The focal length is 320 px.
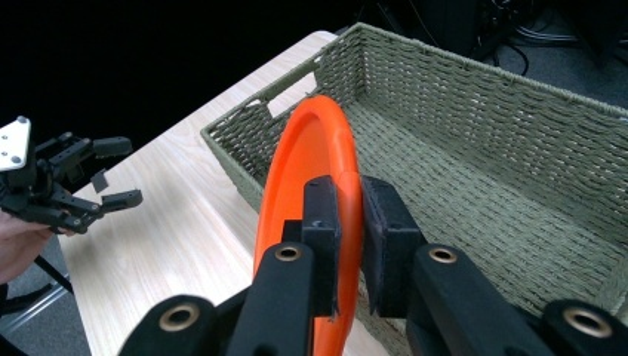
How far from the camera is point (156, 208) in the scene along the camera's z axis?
1.591 feet

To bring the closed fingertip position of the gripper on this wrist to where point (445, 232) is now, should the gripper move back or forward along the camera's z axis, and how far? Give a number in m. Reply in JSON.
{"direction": "forward", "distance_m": 0.245}

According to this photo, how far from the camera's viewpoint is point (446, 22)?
4.430 feet

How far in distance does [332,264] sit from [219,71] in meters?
1.17

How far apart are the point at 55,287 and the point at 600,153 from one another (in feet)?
5.76

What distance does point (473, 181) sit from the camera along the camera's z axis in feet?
1.26

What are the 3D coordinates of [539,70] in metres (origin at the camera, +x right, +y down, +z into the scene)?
(1.035, -0.490, 1.461)

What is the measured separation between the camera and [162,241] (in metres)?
0.45

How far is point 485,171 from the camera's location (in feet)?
1.28

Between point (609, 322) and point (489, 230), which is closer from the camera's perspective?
point (609, 322)

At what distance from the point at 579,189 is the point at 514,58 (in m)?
1.51

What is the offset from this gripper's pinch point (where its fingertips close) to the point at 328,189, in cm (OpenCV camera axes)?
(-0.5, -0.3, -1.8)

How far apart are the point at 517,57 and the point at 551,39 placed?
0.571 ft

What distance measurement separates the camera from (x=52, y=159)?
1.226 ft

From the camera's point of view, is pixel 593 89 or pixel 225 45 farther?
pixel 593 89

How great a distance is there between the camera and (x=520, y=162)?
14.69 inches

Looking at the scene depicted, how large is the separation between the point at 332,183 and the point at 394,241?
0.03 m

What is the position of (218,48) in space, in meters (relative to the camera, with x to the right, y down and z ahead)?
(-0.320, -0.436, 1.081)

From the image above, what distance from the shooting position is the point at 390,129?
463 millimetres

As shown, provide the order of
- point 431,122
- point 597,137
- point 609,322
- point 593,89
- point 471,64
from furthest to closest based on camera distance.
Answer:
point 593,89 → point 431,122 → point 471,64 → point 597,137 → point 609,322

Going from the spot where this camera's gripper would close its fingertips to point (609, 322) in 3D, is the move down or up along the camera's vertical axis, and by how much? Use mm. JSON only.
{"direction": "down", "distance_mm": 17}

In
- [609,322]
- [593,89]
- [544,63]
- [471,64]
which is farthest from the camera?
[544,63]

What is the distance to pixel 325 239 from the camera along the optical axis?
7.3cm

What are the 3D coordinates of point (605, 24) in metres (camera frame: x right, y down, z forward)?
(1.170, -0.615, 1.289)

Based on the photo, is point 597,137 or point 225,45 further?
point 225,45

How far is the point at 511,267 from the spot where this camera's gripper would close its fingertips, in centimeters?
29.4

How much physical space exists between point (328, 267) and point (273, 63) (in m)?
0.63
